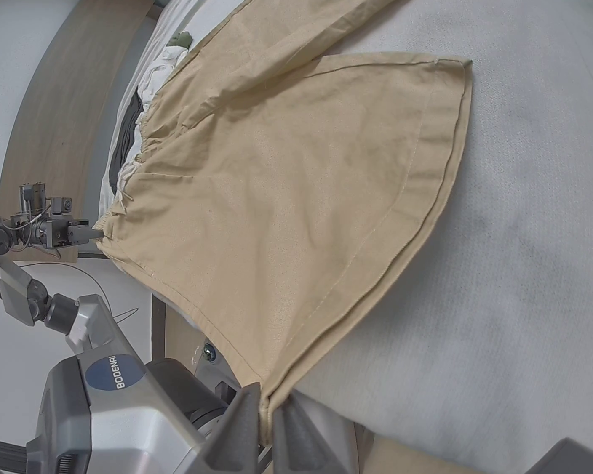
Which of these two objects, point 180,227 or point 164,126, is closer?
point 180,227

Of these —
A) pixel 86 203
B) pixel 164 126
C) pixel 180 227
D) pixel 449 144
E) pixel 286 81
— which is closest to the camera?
pixel 449 144

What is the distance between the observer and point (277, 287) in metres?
0.155

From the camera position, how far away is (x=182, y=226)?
239 mm

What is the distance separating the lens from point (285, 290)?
15.0 cm

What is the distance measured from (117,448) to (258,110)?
37.3cm

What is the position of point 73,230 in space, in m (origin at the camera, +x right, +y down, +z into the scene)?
(-0.374, -0.028, 0.259)

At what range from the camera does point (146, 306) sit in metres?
1.027

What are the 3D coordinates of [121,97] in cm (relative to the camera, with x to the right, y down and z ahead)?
(-77.8, -70.3, 75.6)

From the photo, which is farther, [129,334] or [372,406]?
[129,334]

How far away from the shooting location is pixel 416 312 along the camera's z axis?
124mm

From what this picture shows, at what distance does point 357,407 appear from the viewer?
0.134 meters

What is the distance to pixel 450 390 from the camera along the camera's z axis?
103 millimetres

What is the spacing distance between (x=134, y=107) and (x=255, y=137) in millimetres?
543

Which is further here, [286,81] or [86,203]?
[86,203]

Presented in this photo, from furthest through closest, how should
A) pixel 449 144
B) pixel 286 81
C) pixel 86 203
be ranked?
pixel 86 203 → pixel 286 81 → pixel 449 144

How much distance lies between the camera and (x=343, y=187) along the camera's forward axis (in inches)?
5.85

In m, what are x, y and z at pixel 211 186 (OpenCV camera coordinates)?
(-0.092, -0.058, 0.231)

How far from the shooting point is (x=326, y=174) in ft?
0.523

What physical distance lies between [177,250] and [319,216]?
0.573ft

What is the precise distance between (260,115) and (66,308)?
0.544 metres

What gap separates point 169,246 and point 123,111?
2.837ft
